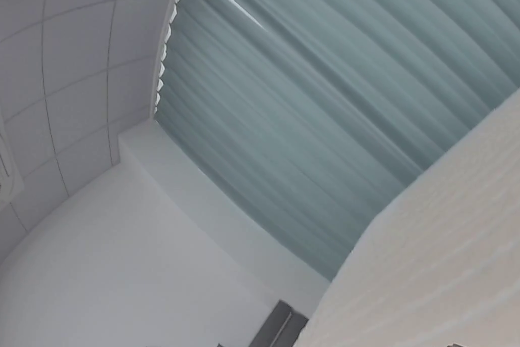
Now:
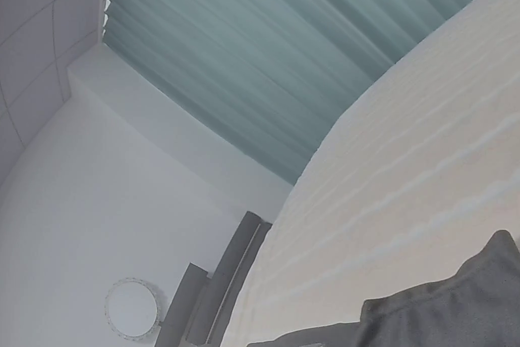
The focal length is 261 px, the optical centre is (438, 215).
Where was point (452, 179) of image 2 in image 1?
[474, 334]
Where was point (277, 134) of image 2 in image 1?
[313, 230]
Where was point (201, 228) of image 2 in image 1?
[233, 311]
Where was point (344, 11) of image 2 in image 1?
[375, 122]
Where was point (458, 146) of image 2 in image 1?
[480, 299]
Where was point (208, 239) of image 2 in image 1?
[239, 323]
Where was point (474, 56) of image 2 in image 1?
[493, 192]
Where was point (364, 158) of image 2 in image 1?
[397, 283]
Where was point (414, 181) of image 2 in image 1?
[442, 327]
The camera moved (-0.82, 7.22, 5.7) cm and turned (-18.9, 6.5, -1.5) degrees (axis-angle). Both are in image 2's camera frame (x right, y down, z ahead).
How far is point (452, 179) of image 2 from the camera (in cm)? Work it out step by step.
Match in image 1: (474, 334)
Lens distortion: too large to triangulate
Estimated depth ≈ 25.4 cm
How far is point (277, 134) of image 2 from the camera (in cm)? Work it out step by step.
Match in image 1: (313, 230)
Lens distortion: too large to triangulate
Estimated depth ≈ 190.8 cm
